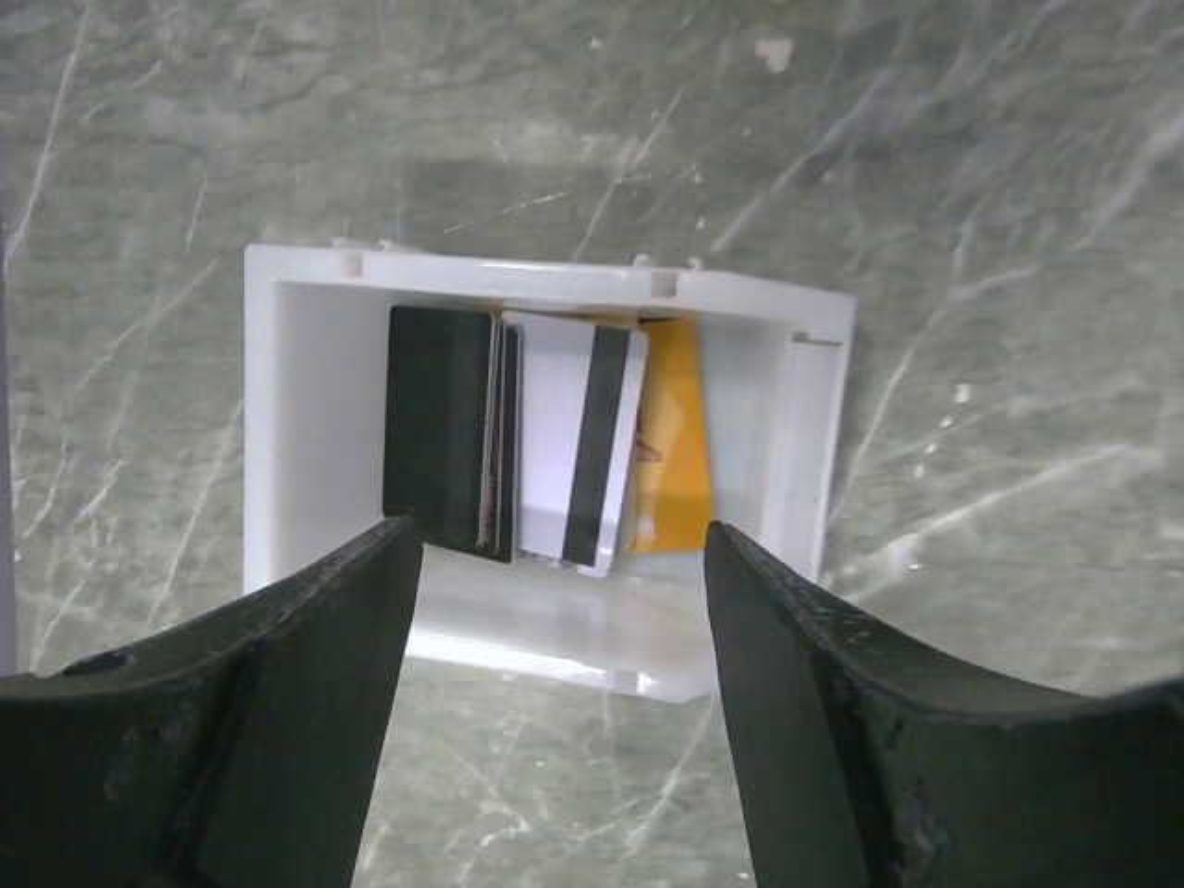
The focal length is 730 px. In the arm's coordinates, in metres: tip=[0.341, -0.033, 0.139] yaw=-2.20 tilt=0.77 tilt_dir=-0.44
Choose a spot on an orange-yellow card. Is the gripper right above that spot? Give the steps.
Orange-yellow card: at (674, 435)
Going straight down, the gripper lands at: (658, 460)
Error right in the picture: about 0.006 m
Error up in the picture: about 0.011 m
Picture right, in the arm's axes = (cos(yaw), sin(yaw)) = (cos(-2.20), sin(-2.20)) = (-0.589, -0.808)
Picture up, in the arm's axes = (-sin(yaw), cos(yaw)) = (0.808, -0.589)
Move = error right * picture right + error up * picture up = 0.006 * (-0.589, -0.808) + 0.011 * (0.808, -0.589) = (0.005, -0.011) m
Goal = tip + move = (0.341, -0.033) + (0.005, -0.011) = (0.346, -0.044) m
Length of the move = sqrt(0.005^2 + (-0.011)^2) = 0.012 m
Lined up (within 0.02 m)? 0.012 < 0.02, so yes
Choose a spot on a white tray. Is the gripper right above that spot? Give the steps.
White tray: at (296, 426)
Going straight down, the gripper lands at: (658, 460)
Error right in the picture: about -0.106 m
Error up in the picture: about 0.017 m
Picture right, in the arm's axes = (cos(yaw), sin(yaw)) = (cos(-2.20), sin(-2.20)) = (-0.589, -0.808)
Picture up, in the arm's axes = (-sin(yaw), cos(yaw)) = (0.808, -0.589)
Move = error right * picture right + error up * picture up = -0.106 * (-0.589, -0.808) + 0.017 * (0.808, -0.589) = (0.076, 0.076) m
Goal = tip + move = (0.341, -0.033) + (0.076, 0.076) = (0.417, 0.043) m
Length of the move = sqrt(0.076^2 + 0.076^2) = 0.107 m
Lined up (within 0.02 m)? 0.107 >= 0.02, so no
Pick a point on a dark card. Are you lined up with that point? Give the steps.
Dark card: at (441, 454)
Going straight down, the gripper lands at: (658, 460)
Error right in the picture: about -0.079 m
Error up in the picture: about 0.003 m
Picture right, in the arm's axes = (cos(yaw), sin(yaw)) = (cos(-2.20), sin(-2.20)) = (-0.589, -0.808)
Picture up, in the arm's axes = (-sin(yaw), cos(yaw)) = (0.808, -0.589)
Move = error right * picture right + error up * picture up = -0.079 * (-0.589, -0.808) + 0.003 * (0.808, -0.589) = (0.049, 0.062) m
Goal = tip + move = (0.341, -0.033) + (0.049, 0.062) = (0.390, 0.029) m
Length of the move = sqrt(0.049^2 + 0.062^2) = 0.079 m
Lined up (within 0.02 m)? 0.079 >= 0.02, so no
